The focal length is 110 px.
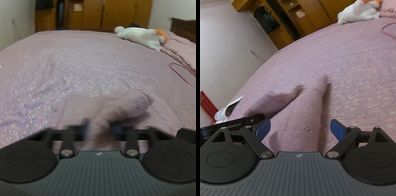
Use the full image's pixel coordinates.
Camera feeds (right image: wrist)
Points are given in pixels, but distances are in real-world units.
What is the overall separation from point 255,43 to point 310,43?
2.431 meters

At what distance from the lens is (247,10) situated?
247.5 centimetres

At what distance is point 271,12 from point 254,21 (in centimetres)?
81.9

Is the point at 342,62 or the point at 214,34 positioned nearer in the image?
the point at 342,62

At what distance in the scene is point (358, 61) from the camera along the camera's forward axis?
297 millimetres

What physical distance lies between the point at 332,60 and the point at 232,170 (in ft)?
1.405

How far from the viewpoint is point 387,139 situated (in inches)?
2.40

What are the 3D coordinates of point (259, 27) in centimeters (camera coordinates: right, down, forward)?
(-120.7, -219.1, 288.6)

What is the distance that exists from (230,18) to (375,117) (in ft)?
10.844

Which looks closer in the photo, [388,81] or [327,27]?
[388,81]

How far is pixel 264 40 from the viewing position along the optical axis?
294.8 centimetres

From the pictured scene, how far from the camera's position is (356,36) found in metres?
0.453

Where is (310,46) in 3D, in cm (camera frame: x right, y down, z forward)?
(9.0, -35.9, 72.7)

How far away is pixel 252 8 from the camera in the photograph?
2459 millimetres

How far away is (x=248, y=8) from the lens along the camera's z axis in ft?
7.948

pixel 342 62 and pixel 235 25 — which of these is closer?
pixel 342 62

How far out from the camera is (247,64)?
2.280 metres

